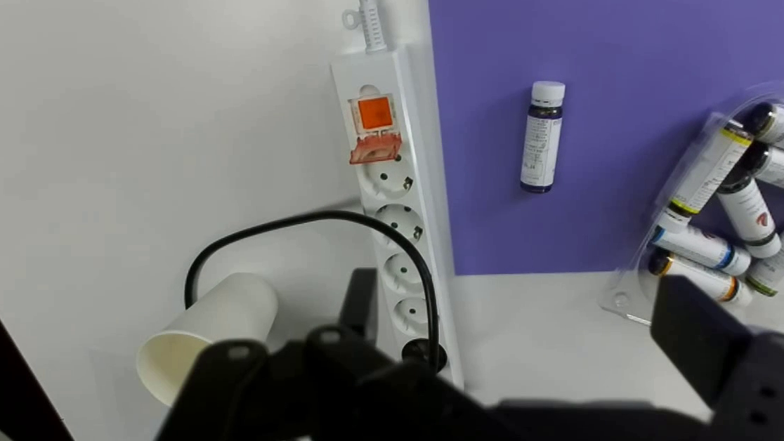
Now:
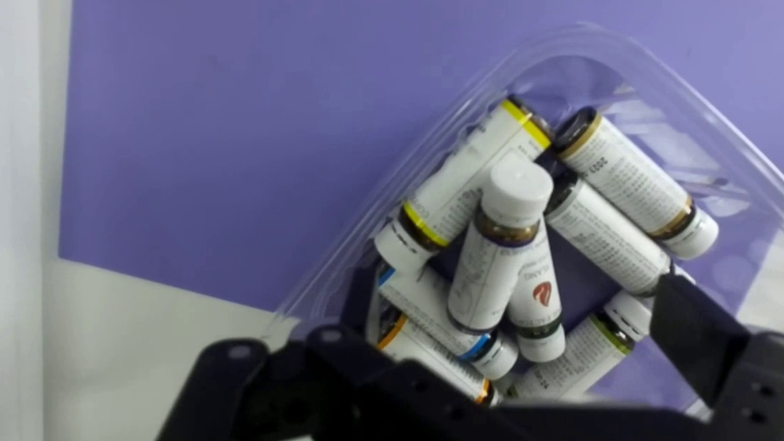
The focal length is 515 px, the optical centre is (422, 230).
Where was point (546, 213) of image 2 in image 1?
[753, 173]
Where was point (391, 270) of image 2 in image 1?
[663, 232]
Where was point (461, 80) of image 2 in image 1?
[673, 109]
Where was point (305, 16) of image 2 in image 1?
[570, 106]
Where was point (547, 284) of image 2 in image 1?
[764, 214]
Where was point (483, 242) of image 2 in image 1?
[720, 204]
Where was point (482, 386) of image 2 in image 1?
[730, 280]
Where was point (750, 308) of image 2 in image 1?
out of view
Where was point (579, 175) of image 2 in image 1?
[769, 144]
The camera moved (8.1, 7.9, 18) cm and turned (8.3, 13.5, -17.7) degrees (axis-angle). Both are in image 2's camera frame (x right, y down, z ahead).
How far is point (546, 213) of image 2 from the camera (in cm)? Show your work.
Same point in image 1: (753, 173)
Lens distortion: small
Without the rotation = (753, 173) rotated by (-8.3, -13.5, 17.7) degrees = (595, 324)
Parallax in y = 324 - 213 = 111 px
Pixels from centre = 324 - 230 = 94 px
Depth = (focal length × move down - pixels from centre × move ahead) / parallax = (515 × 7.9 - 94 × 18) / 111 = (4068.5 - 1692) / 111 = 2376.5 / 111 = 21.4 cm
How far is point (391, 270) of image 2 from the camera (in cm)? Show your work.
Same point in image 1: (663, 232)
Lens distortion: small
Without the rotation = (663, 232) rotated by (-8.3, -13.5, 17.7) degrees = (510, 355)
Parallax in x = 510 - 391 = 119 px
Pixels from centre = 510 - 422 = 88 px
Depth = (focal length × move right - pixels from centre × move ahead) / parallax = (515 × 8.1 - 88 × 18) / 119 = (4171.5 - 1584) / 119 = 2587.5 / 119 = 21.7 cm
